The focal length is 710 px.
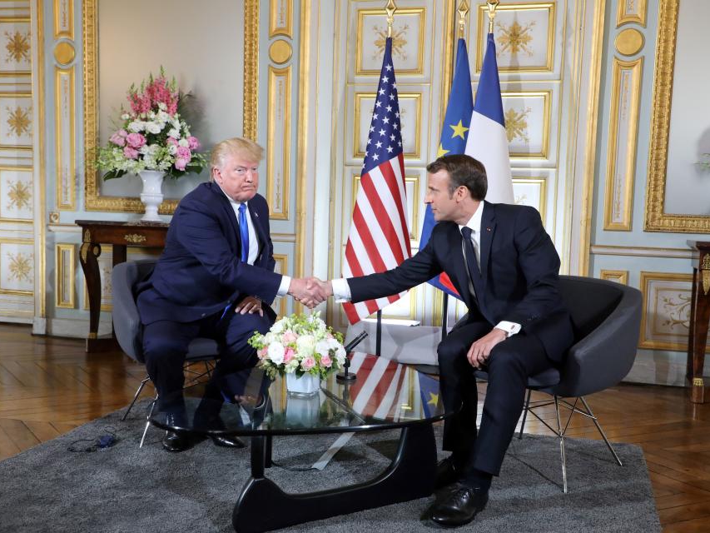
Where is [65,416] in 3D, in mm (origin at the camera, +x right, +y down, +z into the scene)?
(-1383, 718, 3405)

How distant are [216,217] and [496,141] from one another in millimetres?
1879

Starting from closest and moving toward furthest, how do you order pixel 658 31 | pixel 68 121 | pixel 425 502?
pixel 425 502 < pixel 658 31 < pixel 68 121

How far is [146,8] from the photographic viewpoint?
16.9ft

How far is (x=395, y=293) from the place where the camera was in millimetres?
3048

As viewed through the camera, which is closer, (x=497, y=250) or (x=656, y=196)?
(x=497, y=250)

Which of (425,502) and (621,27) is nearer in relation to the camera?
(425,502)

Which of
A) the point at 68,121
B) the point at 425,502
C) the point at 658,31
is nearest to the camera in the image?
the point at 425,502

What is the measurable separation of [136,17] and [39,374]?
2.64m

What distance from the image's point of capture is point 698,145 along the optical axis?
425 cm

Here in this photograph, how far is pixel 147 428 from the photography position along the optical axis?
10.0ft

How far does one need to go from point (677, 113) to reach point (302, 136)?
2.41m

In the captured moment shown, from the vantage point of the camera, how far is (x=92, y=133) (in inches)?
209

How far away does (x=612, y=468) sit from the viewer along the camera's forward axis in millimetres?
2836

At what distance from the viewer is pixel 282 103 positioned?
4.92 metres

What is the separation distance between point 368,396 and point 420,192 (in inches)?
106

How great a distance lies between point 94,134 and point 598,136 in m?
3.58

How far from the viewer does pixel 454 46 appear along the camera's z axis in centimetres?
475

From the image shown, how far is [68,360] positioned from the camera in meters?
4.65

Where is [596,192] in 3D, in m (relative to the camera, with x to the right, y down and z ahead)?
(1.53, -0.47, 4.45)

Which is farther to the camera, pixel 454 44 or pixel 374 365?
pixel 454 44

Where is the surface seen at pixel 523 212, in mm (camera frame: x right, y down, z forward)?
(655, -209, 2747)

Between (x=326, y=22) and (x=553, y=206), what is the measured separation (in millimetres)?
2002
